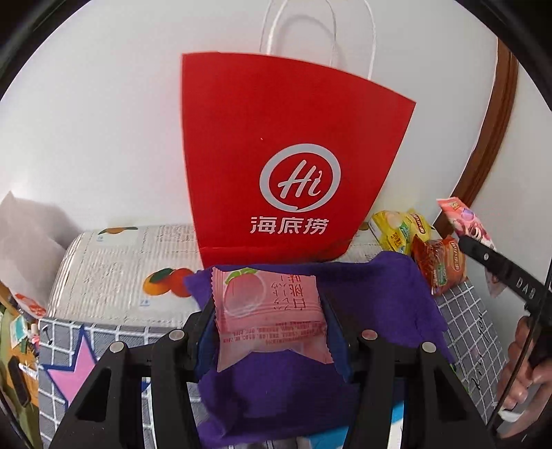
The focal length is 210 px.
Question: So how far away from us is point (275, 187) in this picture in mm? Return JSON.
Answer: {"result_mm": 211}

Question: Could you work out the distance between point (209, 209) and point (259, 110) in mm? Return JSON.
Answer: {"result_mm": 117}

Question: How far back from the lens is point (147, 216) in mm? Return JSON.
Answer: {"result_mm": 329}

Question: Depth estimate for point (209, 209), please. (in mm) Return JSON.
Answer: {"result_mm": 222}

